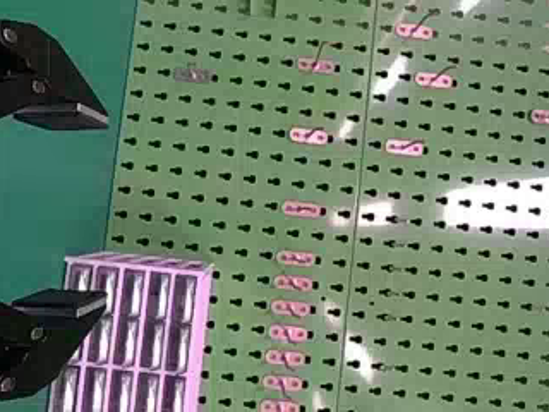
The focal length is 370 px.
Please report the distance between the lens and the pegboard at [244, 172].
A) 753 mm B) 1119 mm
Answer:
A
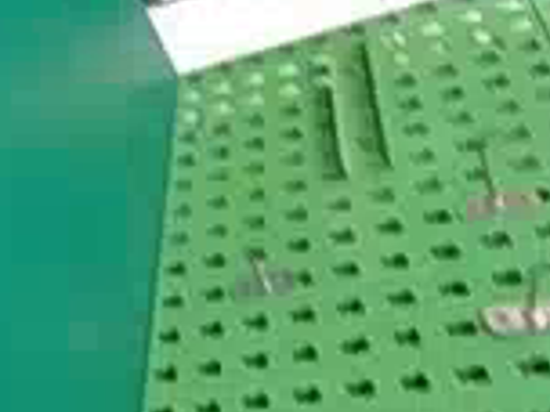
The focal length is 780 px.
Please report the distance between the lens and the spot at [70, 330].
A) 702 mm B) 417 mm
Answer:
A
